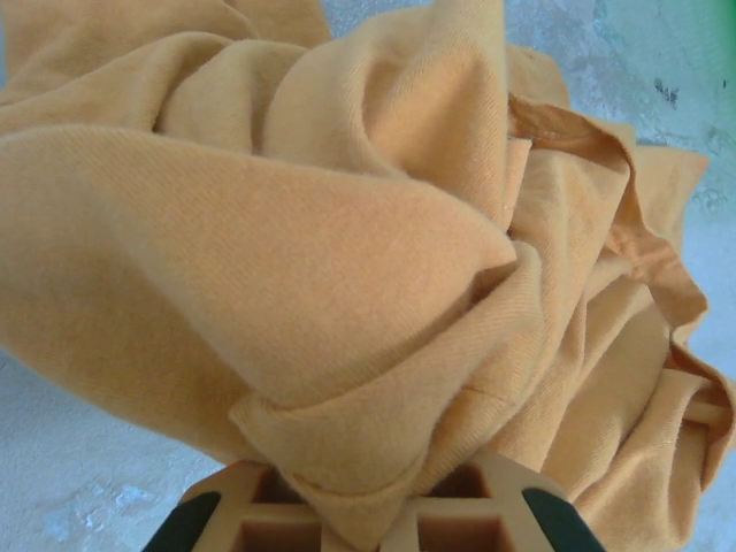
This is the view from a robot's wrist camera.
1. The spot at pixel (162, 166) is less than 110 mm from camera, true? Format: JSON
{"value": true}
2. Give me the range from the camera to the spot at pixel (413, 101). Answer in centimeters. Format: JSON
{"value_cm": 7.9}
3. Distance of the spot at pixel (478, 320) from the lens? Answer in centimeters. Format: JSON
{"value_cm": 6.2}
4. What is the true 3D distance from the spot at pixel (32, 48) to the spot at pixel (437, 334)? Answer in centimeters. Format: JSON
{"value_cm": 15.7}
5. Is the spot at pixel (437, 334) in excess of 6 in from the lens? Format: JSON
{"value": false}
